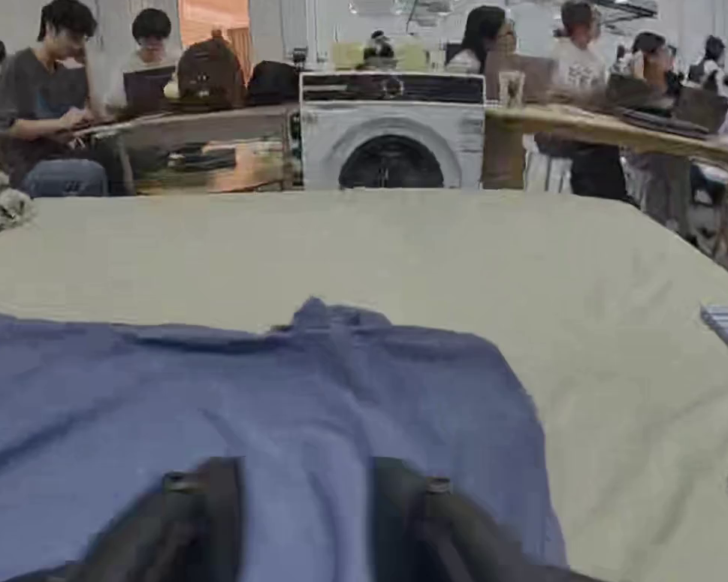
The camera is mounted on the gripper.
Question: Find the distance between pixel column 84, row 22 and the camera. Use m.
Answer: 1.28 metres

Question: distance camera pixel column 610, row 195
Use m.
Answer: 1.83 metres

Question: Pixel column 492, row 274 is how far from the camera (m)?
Answer: 0.60 metres

Question: What's the camera depth reading for pixel column 358, row 34 (m)?
Answer: 6.85 metres

